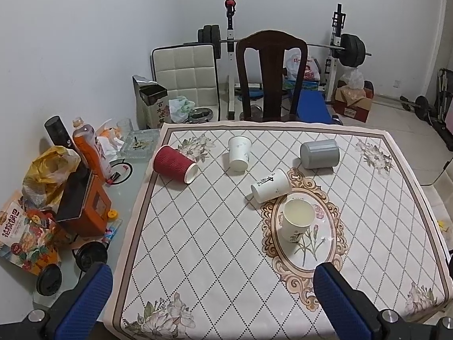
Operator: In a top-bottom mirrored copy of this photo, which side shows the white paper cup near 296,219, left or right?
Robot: right
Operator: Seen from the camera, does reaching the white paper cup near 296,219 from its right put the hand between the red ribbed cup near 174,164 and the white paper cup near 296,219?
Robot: no
